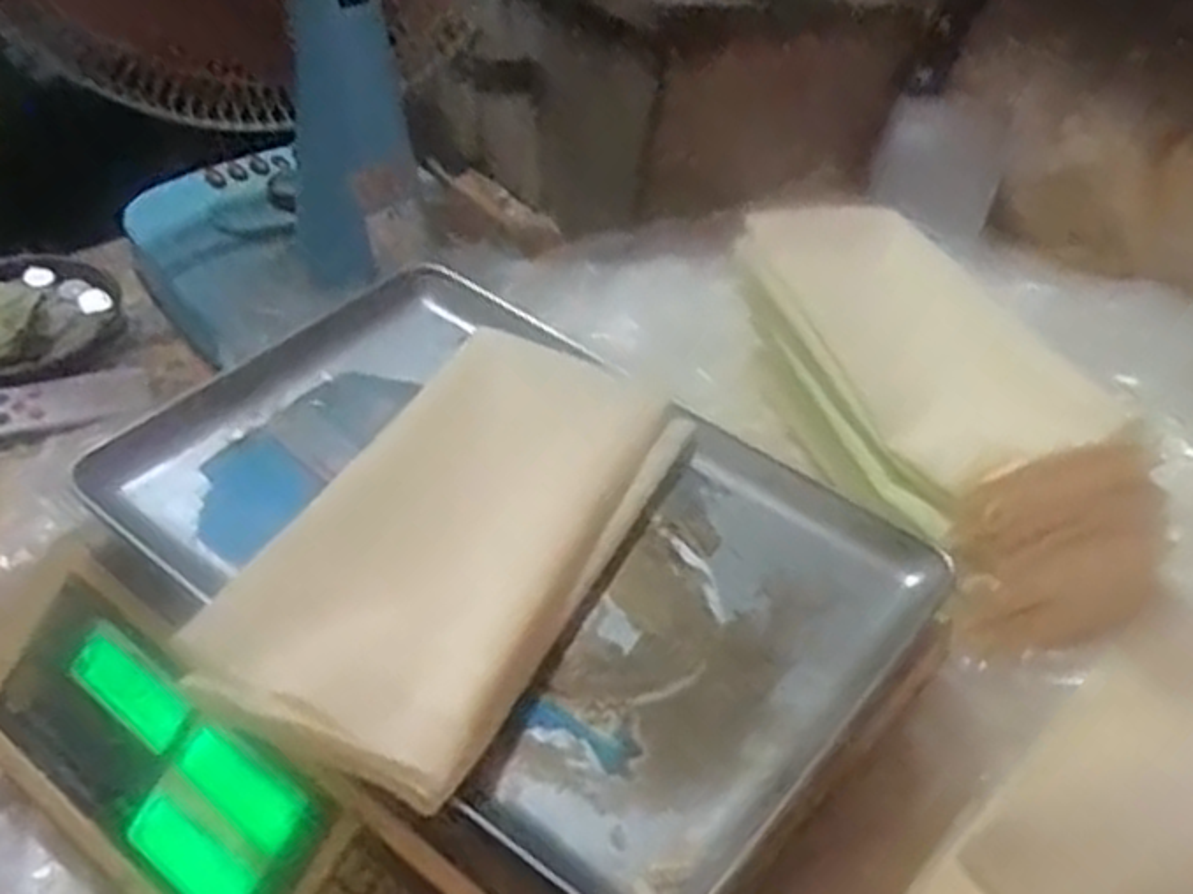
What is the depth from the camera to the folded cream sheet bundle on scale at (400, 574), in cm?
52.2
